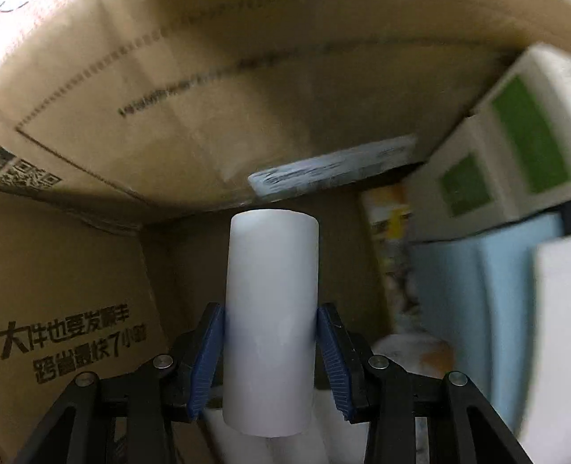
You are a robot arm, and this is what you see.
1. How far into the scene is the spot at (271, 322), counting from the camera (mm)?
103
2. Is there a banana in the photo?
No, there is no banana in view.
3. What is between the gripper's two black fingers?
A smooth white cylindrical object is between the fingers.
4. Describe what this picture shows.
Two black gripper fingers are on either side of a white cylinder above an open cardboard box with Chinese writing on it, with blue, white and green items at the right.
5. Kindly provide the distance between pixel (284, 456) and pixel (200, 355). (Unit: mm)
186
